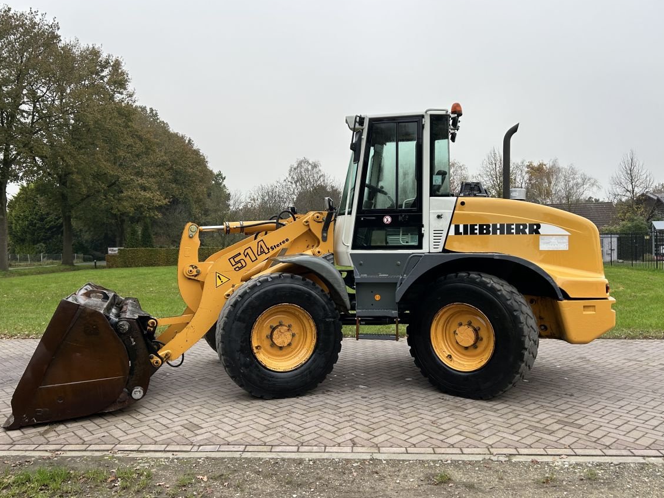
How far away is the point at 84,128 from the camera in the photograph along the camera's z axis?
31620mm

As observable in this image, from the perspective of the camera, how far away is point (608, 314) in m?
5.41

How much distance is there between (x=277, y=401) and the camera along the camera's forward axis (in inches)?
211

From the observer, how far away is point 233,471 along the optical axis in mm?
3725

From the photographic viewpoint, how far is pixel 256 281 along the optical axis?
5.39 metres

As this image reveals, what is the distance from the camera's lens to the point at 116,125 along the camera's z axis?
110ft

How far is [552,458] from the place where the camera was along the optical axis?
12.9 ft

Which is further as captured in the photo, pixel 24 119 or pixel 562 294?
pixel 24 119

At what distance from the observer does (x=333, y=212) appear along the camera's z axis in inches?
246

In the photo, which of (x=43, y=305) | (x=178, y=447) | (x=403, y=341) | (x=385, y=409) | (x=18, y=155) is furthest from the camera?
(x=18, y=155)

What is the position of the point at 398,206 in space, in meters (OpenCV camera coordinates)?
(0.73, -0.47, 5.79)

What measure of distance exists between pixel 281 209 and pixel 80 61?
50.0 ft

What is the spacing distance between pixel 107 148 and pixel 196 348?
95.7 ft

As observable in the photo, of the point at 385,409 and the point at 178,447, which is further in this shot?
the point at 385,409

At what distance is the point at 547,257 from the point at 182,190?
3974 cm

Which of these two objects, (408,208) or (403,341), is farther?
(403,341)

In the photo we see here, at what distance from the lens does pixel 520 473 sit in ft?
12.1

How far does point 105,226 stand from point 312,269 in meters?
46.8

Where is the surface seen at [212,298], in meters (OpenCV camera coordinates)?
(-1.34, 0.56, 5.83)

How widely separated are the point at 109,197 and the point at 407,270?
34136mm

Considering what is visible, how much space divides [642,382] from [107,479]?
5771 millimetres

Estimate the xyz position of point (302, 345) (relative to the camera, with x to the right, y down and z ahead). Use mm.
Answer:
(-309, 1031, 5557)

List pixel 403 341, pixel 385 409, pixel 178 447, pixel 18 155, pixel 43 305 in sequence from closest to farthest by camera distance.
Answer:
pixel 178 447, pixel 385 409, pixel 403 341, pixel 43 305, pixel 18 155
